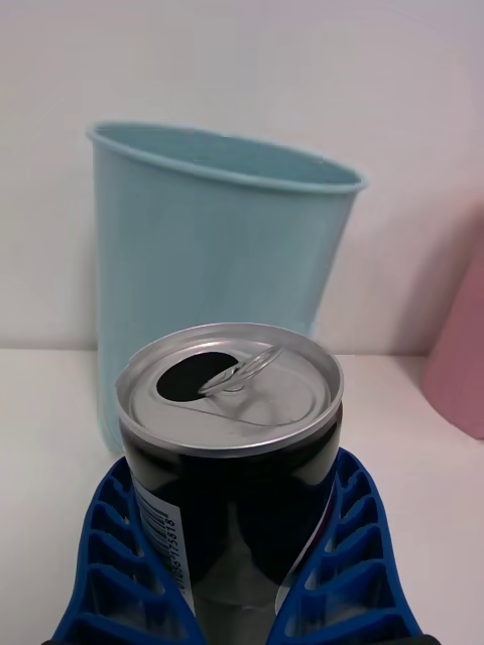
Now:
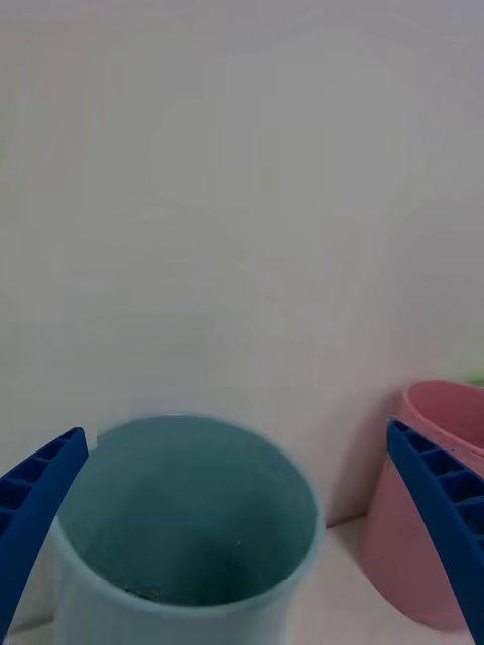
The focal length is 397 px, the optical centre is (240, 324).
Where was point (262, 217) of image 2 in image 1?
out of view
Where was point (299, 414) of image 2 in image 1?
[371, 198]
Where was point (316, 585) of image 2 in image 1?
[363, 390]
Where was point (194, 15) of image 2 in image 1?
out of view
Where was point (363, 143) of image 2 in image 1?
out of view
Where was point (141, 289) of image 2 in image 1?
out of view
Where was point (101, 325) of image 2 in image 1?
[160, 18]
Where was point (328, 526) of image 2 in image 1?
[390, 354]
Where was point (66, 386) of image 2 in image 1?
[124, 90]
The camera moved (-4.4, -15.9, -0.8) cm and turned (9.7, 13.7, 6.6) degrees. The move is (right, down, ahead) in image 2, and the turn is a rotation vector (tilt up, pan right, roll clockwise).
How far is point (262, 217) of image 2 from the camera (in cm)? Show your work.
Same point in image 1: out of view, so can't triangulate
Estimated depth ~ 32.8 cm
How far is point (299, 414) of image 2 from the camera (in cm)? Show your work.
Same point in image 1: (371, 198)
Lens distortion: small
Without the rotation = (371, 198) rotated by (-9.7, -13.7, -6.6) degrees = (258, 265)
Parallax in y = 265 - 414 = -149 px
Pixels from centre = 265 - 324 = -59 px
Depth = (focal length * move down - pixels from centre * move ahead) / parallax = (397 * (-15.9) - (-59) * (-0.8)) / (-149) = (-6312.3 - 47.2) / (-149) = -6359.5 / (-149) = 42.7 cm
